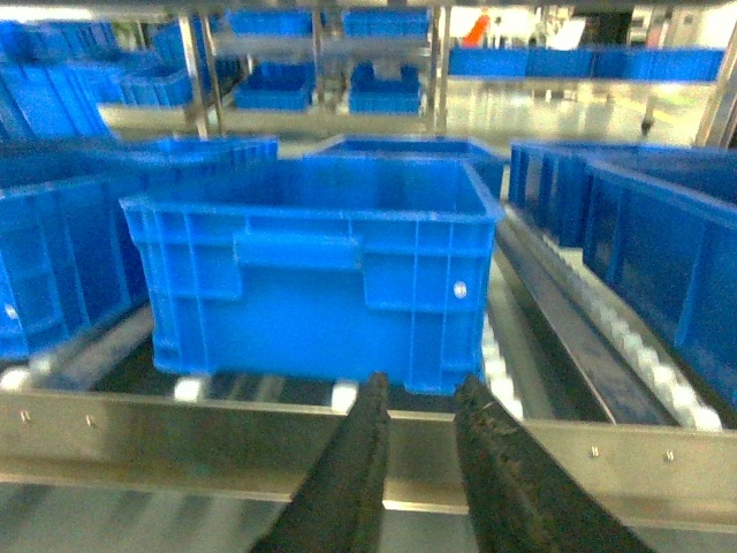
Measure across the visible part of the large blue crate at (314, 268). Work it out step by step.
Actual size ≈ 29.7 cm
Opposite edges: (143, 257), (487, 280)
Size in pixels = √((487 − 143)² + (280 − 257)²) = 345 px
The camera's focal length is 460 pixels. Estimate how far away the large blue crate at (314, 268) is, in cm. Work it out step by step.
Depth = focal length × actual size / size in pixels = 460 × 29.7 / 345 = 39.6 cm
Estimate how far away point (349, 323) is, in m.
0.401
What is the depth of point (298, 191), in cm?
79.3
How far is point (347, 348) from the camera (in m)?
0.412
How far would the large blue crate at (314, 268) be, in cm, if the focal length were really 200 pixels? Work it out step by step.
Depth = focal length × actual size / size in pixels = 200 × 29.7 / 345 = 17.2 cm
